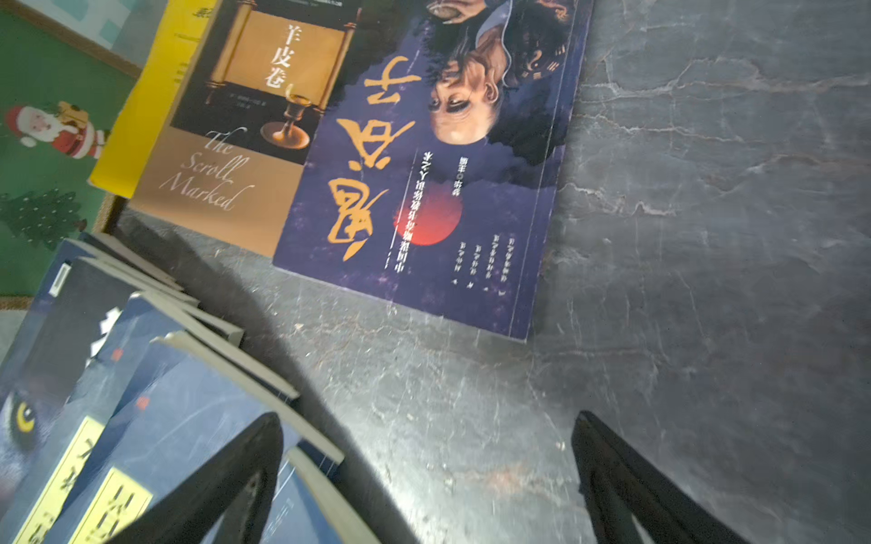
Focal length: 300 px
In the end effector frame, the vertical misalignment between the approach axis and the purple-blue book at (x=424, y=211) is 35 mm up.
Looking down the gripper's axis, the fingertips are behind the purple-blue book at (x=424, y=211) by 105 mm.
